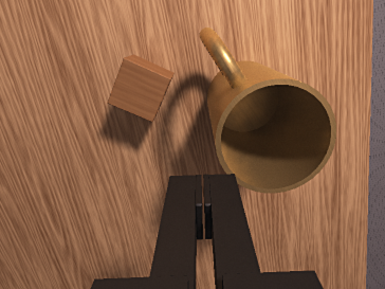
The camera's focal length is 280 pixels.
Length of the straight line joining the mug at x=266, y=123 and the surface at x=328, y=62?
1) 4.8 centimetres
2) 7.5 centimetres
2) 7.5 centimetres
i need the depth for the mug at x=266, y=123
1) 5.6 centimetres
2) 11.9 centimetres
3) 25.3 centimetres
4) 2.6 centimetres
3) 25.3 centimetres
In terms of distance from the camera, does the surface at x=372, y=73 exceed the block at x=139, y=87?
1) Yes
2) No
1) Yes
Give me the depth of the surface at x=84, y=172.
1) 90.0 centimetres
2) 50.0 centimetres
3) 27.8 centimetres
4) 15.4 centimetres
3) 27.8 centimetres
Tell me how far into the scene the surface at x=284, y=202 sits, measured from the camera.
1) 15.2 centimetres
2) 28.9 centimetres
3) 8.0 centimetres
2) 28.9 centimetres
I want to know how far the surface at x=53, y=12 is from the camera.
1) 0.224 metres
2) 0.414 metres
1) 0.224 metres
